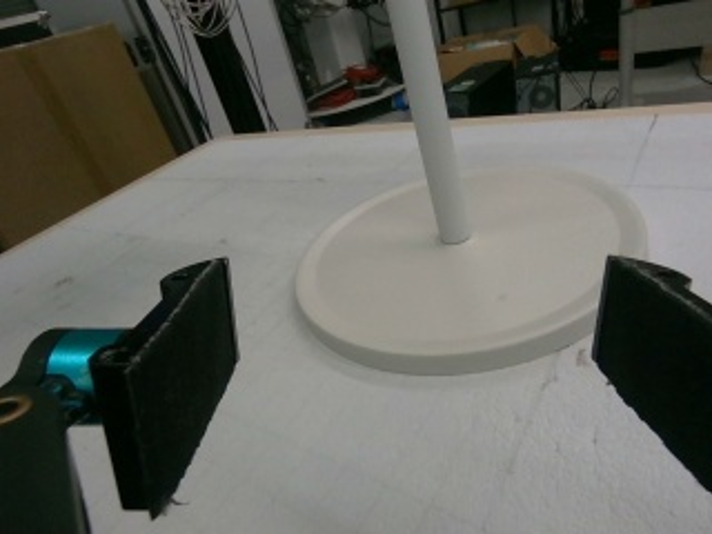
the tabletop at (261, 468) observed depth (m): 0.207
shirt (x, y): Not in this picture.
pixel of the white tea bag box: Not in view.
